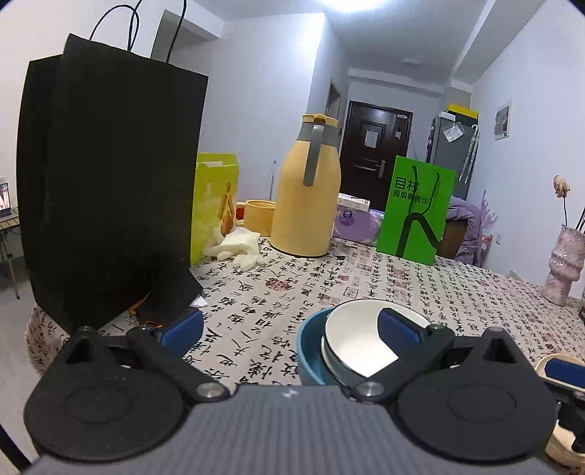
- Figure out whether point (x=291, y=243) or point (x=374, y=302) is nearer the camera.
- point (x=374, y=302)
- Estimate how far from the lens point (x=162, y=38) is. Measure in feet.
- 10 ft
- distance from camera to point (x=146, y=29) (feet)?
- 6 ft
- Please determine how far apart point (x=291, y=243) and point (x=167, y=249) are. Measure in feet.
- 1 ft
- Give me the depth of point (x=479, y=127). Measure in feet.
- 8 ft
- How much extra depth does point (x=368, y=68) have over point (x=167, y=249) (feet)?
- 12 ft
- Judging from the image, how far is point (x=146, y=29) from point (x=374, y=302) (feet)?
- 10 ft
